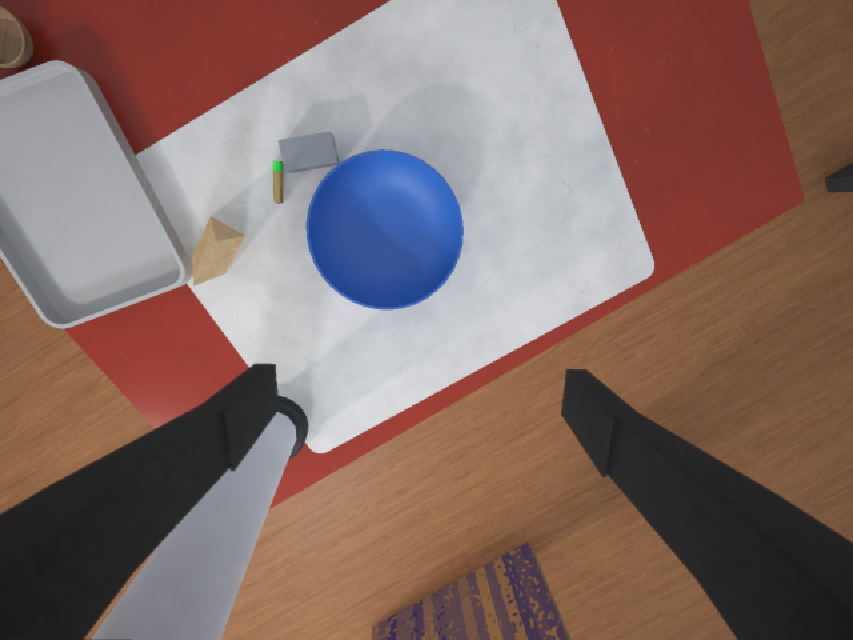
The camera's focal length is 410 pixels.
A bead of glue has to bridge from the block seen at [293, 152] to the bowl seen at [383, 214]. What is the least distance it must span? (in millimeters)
12

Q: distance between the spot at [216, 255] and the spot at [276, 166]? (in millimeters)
118

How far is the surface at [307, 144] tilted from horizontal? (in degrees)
0

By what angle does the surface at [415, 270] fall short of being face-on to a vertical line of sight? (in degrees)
33

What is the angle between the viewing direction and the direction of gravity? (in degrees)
16

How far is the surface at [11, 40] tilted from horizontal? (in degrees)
0

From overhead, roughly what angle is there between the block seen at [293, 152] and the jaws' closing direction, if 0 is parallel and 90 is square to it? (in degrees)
11

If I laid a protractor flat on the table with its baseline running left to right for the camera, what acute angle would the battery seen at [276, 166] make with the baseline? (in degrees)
86

